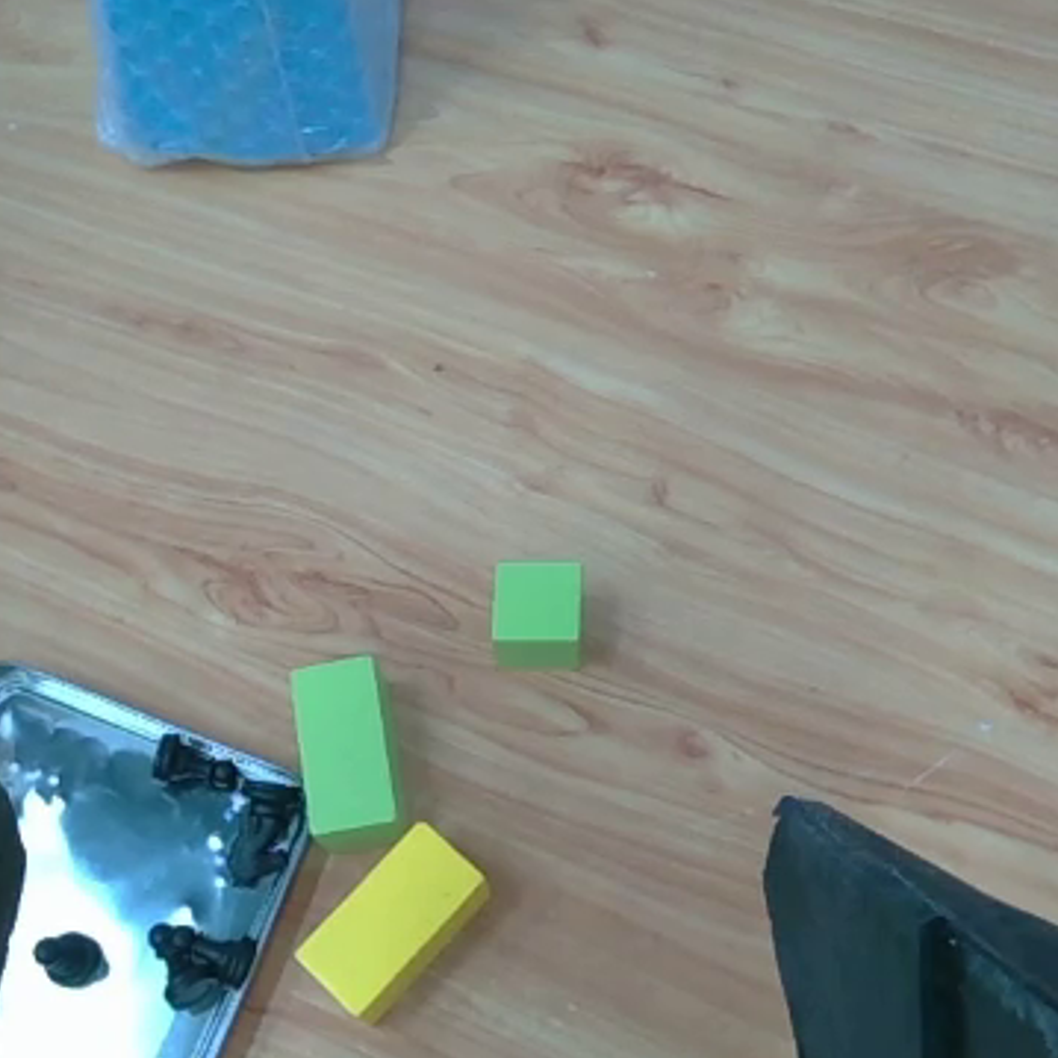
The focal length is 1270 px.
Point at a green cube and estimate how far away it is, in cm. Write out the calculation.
Position in the image: (534, 611)
Edges: (536, 561), (536, 667)
Span in the image = 667 - 561 = 106 px
Actual span ≈ 3.1 cm
Depth = focal length * actual span / span in the image = 1270 * 3.1 / 106 = 37.1 cm
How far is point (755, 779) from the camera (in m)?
0.364
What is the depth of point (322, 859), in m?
0.370
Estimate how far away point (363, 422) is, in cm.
42.1
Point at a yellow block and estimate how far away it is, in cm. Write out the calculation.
Position in the image: (396, 920)
Edges: (328, 992), (460, 853)
Span in the image = sqrt((460 - 328)^2 + (992 - 853)^2) = 192 px
Actual span ≈ 5.0 cm
Depth = focal length * actual span / span in the image = 1270 * 5.0 / 192 = 33.1 cm
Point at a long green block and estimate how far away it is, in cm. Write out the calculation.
Position in the image: (346, 744)
Edges: (332, 662), (358, 846)
Span in the image = sqrt((358 - 332)^2 + (846 - 662)^2) = 186 px
Actual span ≈ 5.3 cm
Depth = focal length * actual span / span in the image = 1270 * 5.3 / 186 = 36.2 cm
